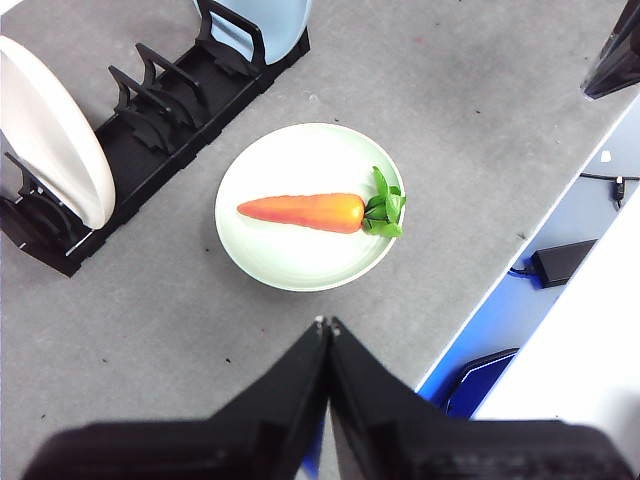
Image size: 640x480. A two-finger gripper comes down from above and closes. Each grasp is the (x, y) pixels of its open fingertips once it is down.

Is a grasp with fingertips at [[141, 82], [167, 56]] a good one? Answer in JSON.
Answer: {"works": true}

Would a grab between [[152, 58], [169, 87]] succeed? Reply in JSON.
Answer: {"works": false, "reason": "slips"}

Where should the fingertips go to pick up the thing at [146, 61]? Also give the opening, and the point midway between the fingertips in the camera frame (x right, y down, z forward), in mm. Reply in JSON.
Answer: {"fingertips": [[157, 94], [186, 65]], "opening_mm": 53, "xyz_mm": [-185, -192, 544]}

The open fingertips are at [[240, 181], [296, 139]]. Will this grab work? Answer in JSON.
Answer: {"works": false, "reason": "too_narrow"}

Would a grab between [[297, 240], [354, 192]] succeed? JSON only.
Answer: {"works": true}

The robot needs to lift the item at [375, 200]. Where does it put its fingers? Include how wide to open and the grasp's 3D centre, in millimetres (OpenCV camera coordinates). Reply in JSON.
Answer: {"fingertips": [[297, 245], [332, 184]], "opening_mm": 82, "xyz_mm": [-13, -29, 493]}

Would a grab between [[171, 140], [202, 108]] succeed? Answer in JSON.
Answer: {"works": false, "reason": "off_balance"}

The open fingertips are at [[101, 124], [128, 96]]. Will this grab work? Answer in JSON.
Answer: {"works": false, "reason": "finger_hits_object"}

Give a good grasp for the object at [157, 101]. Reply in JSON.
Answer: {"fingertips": [[132, 117], [157, 86]]}

